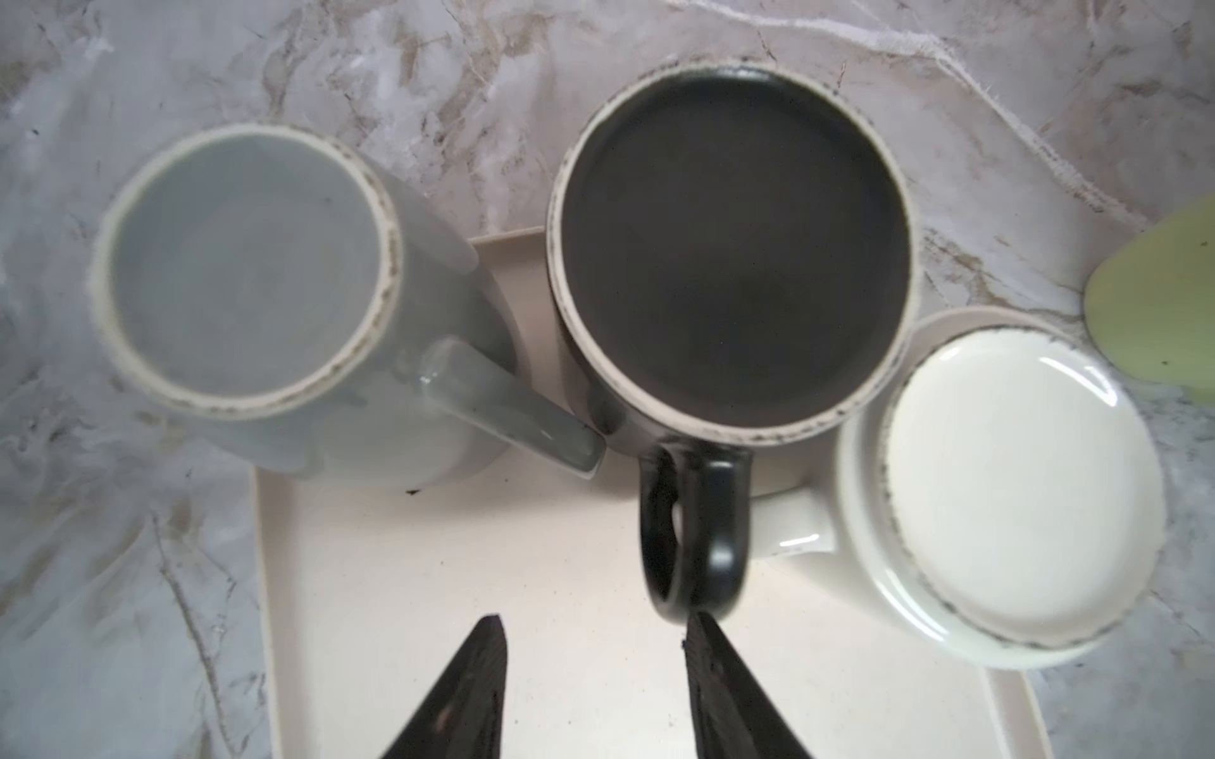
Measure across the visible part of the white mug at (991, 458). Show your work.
Actual size ≈ 7.5 cm
Endpoints: (908, 630), (1053, 332)
Size in the image = sqrt((1053 - 908)^2 + (630 - 332)^2) = 331 px
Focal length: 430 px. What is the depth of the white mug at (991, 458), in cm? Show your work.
Depth = focal length * actual size / size in the image = 430 * 7.5 / 331 = 9.7 cm
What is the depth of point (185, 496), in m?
0.17
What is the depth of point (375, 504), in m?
0.17
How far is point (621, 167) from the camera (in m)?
0.09
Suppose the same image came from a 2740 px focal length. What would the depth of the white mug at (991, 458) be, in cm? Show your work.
Depth = focal length * actual size / size in the image = 2740 * 7.5 / 331 = 62.1 cm
